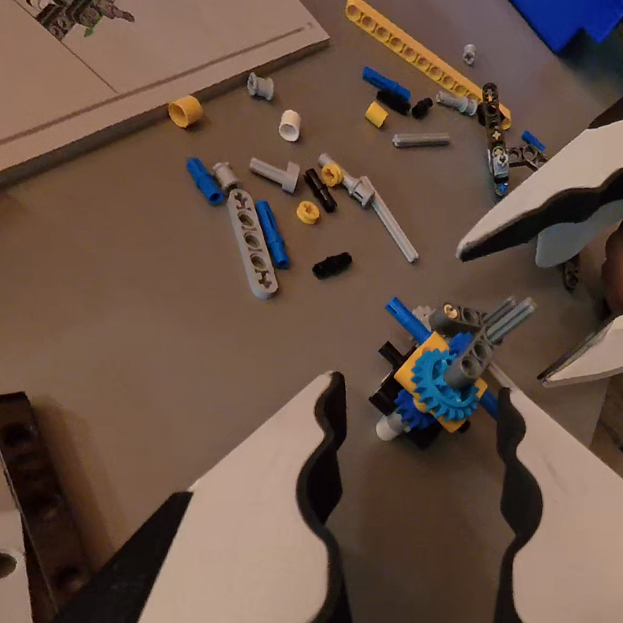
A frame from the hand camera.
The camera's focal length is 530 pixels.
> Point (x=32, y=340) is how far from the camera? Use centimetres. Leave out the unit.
14.7
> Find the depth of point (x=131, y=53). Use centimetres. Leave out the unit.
21.2
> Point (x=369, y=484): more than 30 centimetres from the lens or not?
No
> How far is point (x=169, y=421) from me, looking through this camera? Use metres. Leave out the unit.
0.147
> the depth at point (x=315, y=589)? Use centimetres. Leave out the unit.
7.0
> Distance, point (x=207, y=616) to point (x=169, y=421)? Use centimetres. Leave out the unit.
8.2
